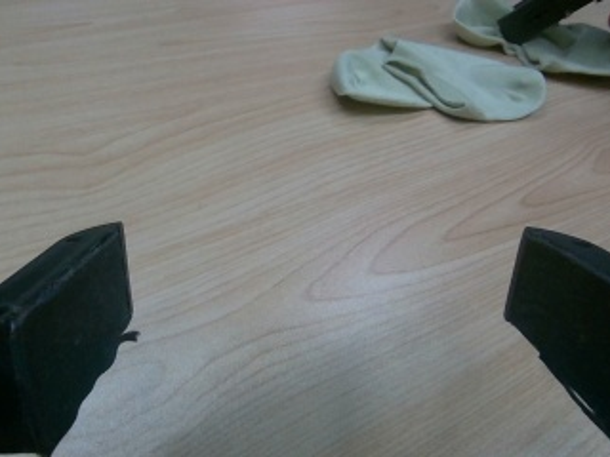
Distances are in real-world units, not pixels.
d(pixel column 35, row 208, pixel column 433, row 179) ... 179 mm
depth of pixel column 258, row 298 ... 146 mm
larger camera distance pixel column 269, row 178 or pixel column 450, row 290 ... pixel column 269, row 178
pixel column 334, row 197 observed depth ... 188 mm
